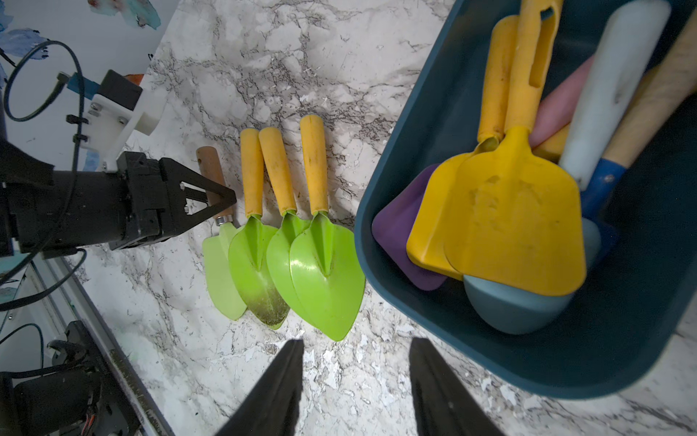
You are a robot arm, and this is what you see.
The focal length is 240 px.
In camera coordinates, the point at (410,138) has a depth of 0.186 m.
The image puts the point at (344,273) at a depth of 0.221 m.
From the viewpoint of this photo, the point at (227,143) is 0.324 m away.
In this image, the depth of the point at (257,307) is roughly 0.254 m.
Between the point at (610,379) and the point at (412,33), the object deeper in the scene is the point at (412,33).
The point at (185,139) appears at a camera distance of 0.356 m.
